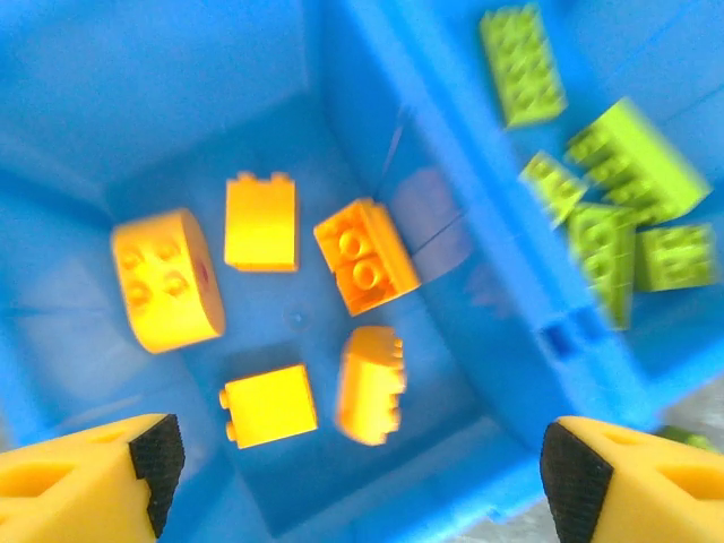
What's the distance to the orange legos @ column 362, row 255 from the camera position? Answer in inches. 8.4 in
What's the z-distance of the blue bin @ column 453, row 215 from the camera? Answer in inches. 5.7 in
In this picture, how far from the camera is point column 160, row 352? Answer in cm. 20.7 cm
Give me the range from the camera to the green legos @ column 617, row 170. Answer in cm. 22.4 cm
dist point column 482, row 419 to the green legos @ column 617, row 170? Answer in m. 0.144 m
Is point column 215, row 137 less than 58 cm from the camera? yes
